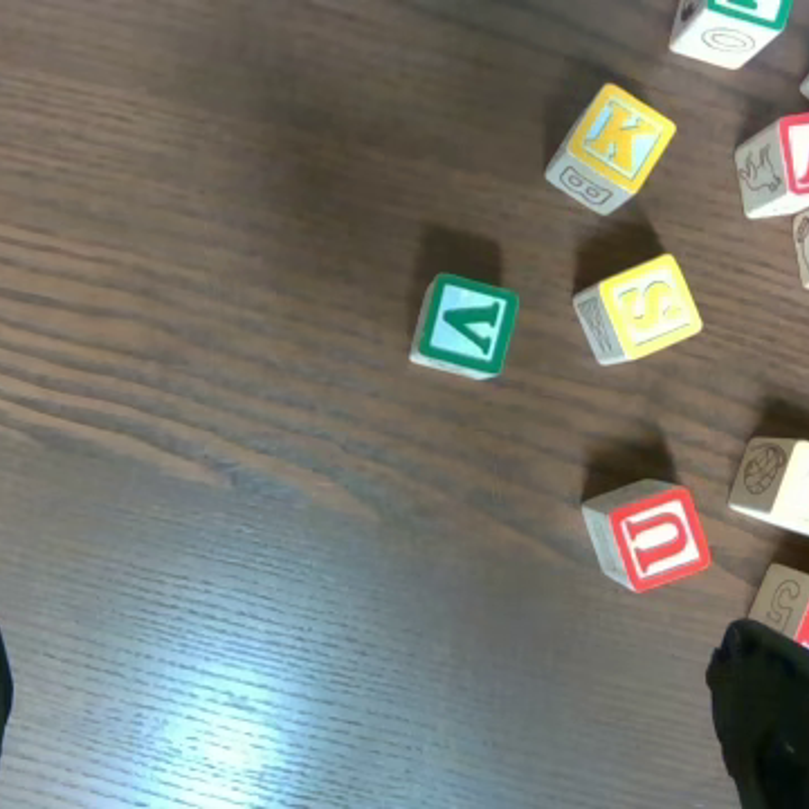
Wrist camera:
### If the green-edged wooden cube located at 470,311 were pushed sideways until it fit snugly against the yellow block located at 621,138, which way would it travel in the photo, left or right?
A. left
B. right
B.

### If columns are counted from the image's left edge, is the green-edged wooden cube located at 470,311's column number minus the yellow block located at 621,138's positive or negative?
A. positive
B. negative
B.

